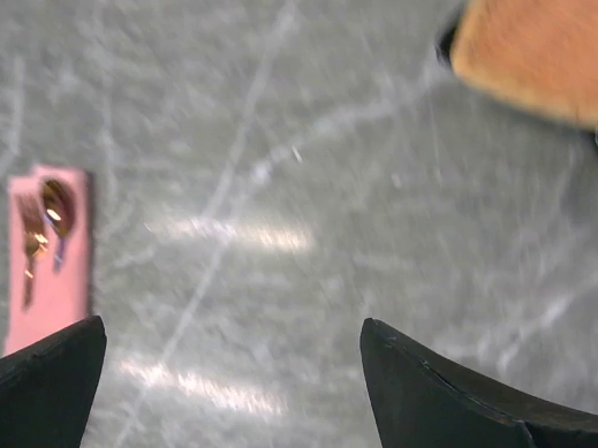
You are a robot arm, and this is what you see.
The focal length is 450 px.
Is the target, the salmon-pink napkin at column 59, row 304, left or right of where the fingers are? Should be left.
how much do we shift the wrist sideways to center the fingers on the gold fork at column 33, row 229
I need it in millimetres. My estimate is 195 millimetres left.
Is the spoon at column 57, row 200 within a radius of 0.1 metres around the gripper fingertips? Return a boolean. false
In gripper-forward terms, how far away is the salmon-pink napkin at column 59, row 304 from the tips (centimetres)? About 15.5 centimetres, forward only.
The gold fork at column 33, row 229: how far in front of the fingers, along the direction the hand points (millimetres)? About 219 millimetres.
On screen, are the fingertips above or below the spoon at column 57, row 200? The fingertips appear below the spoon at column 57, row 200 in the photo.
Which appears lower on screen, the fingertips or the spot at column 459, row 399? The spot at column 459, row 399 is lower in the photo.
